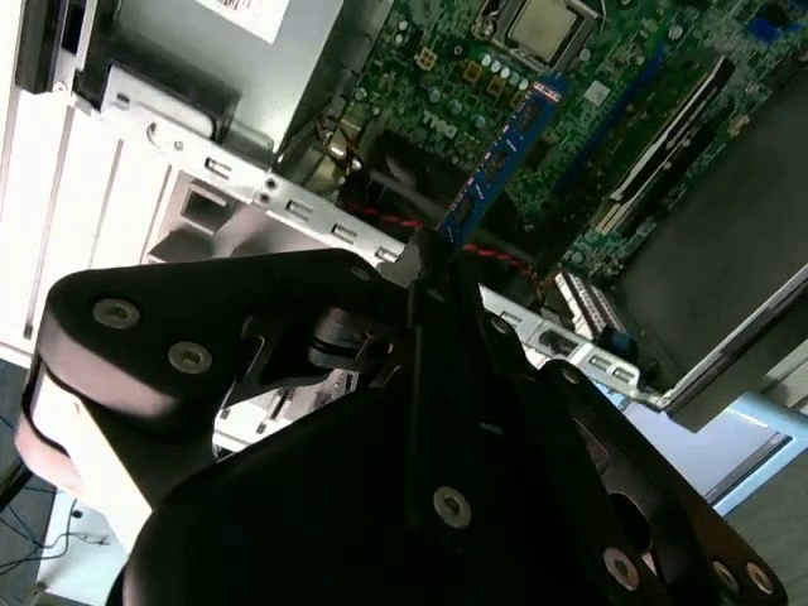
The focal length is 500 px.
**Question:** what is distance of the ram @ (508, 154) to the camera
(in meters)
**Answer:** 0.148 meters

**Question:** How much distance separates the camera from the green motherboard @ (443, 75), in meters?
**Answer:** 0.332 meters

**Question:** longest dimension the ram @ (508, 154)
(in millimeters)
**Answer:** 58 millimeters

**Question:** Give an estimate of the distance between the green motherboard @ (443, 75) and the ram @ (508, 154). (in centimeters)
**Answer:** 21.3 centimeters

